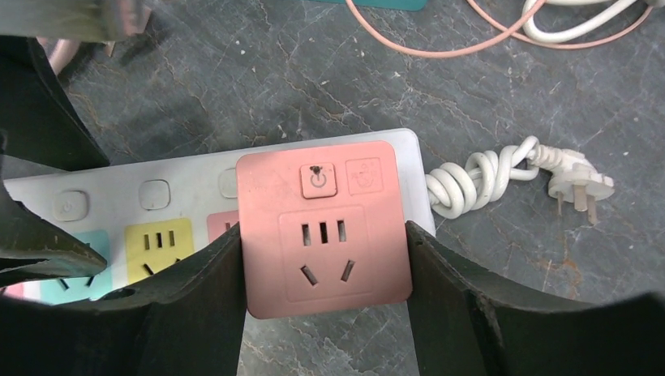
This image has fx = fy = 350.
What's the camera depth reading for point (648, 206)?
~23.4 centimetres

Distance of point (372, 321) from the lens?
~21.2 centimetres

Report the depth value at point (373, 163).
~13.0 centimetres

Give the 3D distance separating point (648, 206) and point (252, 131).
~26.7 centimetres

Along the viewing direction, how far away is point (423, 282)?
~11.1 centimetres

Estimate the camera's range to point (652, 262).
~23.0 centimetres

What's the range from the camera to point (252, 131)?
~21.9 centimetres

